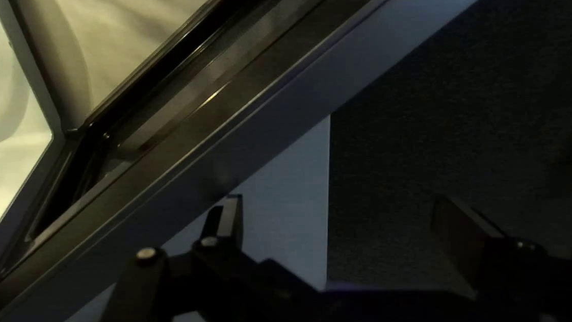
Depth of the point at (223, 206) from the viewer? Answer: The point at (223, 206) has a depth from the camera of 14 cm.
Depth estimate for the point at (377, 201), please. Answer: From where the picture was taken, the point at (377, 201) is about 194 cm away.
How far is the point at (554, 215) from where the picture was taken? Answer: Measured from the camera, the point at (554, 215) is 236 cm away.
Which of the point at (425, 63) and the point at (475, 156) is at the greater distance from the camera? Answer: Ranking the point at (425, 63) and the point at (475, 156) by depth, the farther comes out as the point at (475, 156).
how far away is the point at (542, 149) from the camera in this shot Answer: The range from the camera to the point at (542, 149) is 200 cm.
